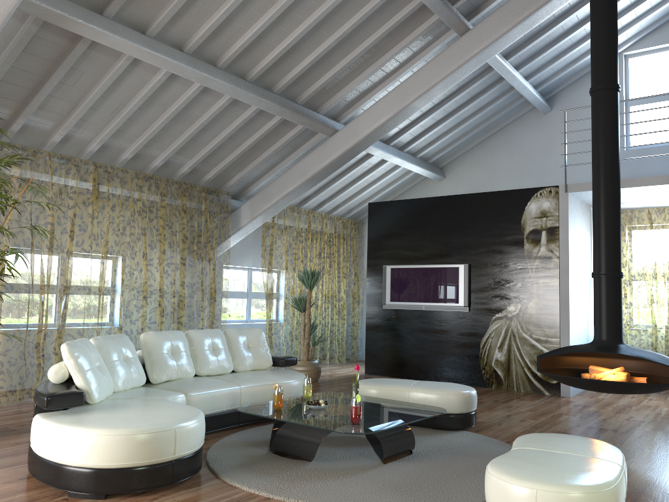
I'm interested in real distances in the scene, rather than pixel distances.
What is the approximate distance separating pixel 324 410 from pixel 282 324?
10.3m

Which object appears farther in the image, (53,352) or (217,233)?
(217,233)

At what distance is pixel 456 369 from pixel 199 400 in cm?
435

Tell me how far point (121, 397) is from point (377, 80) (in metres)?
4.84

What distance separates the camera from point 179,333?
16.6ft

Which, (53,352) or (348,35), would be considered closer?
(348,35)

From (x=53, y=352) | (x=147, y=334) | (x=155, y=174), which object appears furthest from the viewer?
(x=53, y=352)

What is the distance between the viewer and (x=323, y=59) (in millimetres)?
6444

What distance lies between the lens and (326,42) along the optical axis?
20.3ft

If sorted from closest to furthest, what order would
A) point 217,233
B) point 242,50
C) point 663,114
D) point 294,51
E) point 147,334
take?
point 147,334, point 242,50, point 294,51, point 663,114, point 217,233

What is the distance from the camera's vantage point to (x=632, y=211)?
12965mm

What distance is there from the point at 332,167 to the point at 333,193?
6.83 ft

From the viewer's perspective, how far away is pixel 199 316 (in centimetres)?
1257

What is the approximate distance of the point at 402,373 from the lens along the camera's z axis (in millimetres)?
8346

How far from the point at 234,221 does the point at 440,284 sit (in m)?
3.05

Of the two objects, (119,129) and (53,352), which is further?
(53,352)

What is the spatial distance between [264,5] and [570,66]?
200 inches

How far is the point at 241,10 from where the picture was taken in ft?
17.7

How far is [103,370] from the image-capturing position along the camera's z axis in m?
4.03

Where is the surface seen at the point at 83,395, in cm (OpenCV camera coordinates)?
(-152, 88, 352)

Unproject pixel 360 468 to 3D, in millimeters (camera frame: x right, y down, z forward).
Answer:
(167, 1409, 3757)

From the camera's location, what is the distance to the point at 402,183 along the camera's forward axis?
10.2 meters

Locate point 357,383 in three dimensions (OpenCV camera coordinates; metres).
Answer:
(0.17, 0.98, 4.30)
